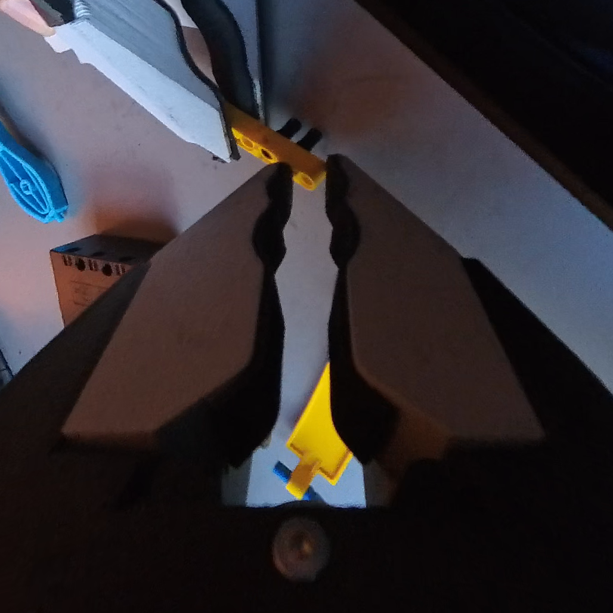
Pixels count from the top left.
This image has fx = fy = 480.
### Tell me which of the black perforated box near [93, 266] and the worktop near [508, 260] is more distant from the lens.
the black perforated box

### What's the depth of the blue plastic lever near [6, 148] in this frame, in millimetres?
216 millimetres

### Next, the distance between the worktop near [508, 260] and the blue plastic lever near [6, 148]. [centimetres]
22.3 centimetres

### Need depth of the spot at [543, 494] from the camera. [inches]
2.5 inches

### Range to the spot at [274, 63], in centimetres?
14.8 centimetres

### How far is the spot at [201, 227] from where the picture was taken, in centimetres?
10.2 centimetres

